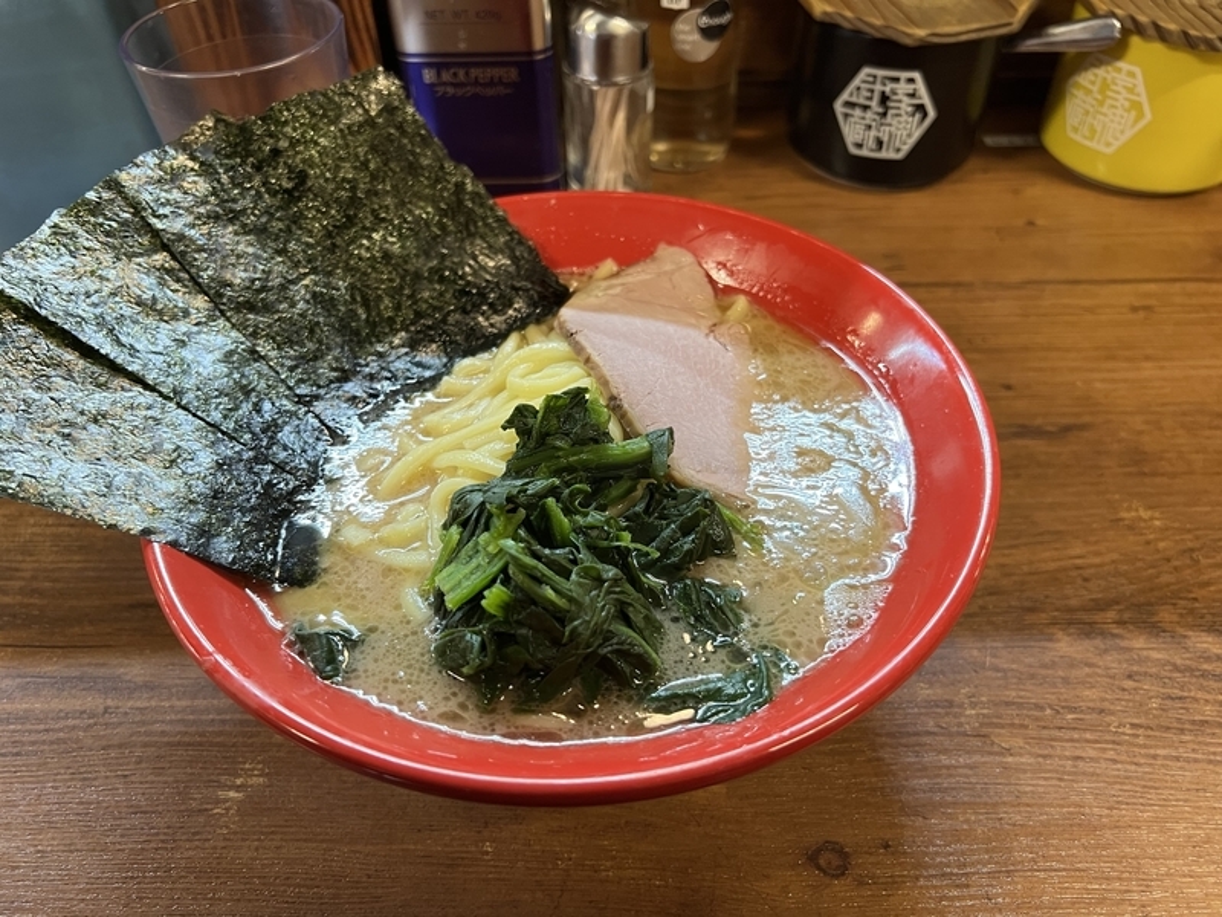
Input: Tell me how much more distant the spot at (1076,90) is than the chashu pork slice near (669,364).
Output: 9.3 cm
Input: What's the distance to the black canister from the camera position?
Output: 43.5 cm
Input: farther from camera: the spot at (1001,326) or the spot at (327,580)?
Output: the spot at (1001,326)
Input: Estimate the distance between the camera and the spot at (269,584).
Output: 30.1 cm
